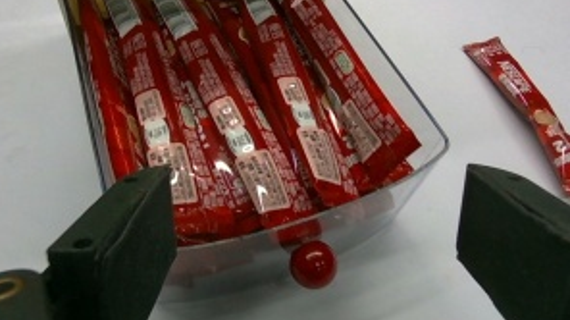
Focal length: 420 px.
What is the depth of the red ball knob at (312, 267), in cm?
14.3
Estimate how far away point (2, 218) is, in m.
0.197
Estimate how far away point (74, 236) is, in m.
0.068
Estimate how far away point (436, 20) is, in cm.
34.8
